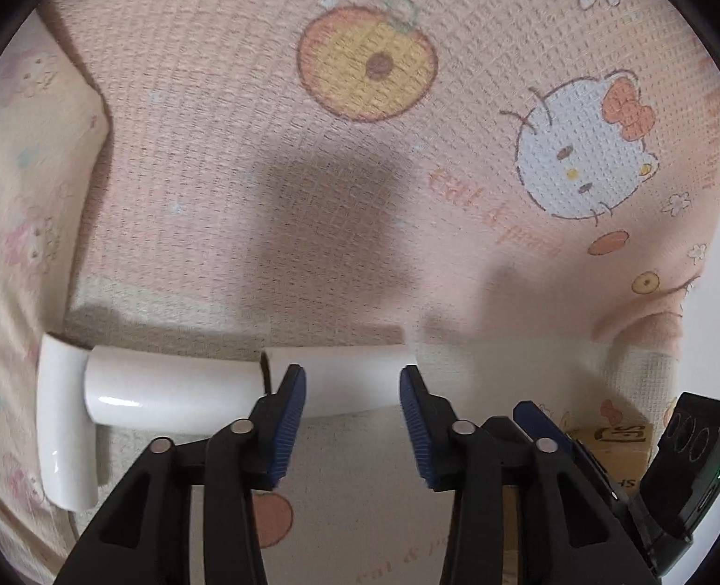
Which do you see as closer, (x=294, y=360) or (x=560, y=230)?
(x=294, y=360)

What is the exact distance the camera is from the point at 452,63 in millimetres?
87

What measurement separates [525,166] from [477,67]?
0.281ft

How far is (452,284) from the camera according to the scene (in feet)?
0.782

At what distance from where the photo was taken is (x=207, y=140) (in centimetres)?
9.8

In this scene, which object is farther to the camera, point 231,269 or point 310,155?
point 231,269

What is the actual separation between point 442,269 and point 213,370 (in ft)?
0.598

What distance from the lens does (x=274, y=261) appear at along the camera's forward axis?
0.542 feet

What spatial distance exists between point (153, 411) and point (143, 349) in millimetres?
38

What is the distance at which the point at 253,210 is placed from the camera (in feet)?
0.451

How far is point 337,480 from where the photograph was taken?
182 millimetres

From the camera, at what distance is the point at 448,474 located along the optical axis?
0.062 metres

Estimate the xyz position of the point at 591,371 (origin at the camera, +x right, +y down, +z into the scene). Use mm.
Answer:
(423, 140, 380)

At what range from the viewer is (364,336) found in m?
0.211

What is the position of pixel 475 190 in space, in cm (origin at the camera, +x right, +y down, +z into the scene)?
(7.6, -6.7, 16.8)

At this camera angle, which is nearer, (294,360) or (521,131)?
(521,131)

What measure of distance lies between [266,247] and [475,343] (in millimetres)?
224
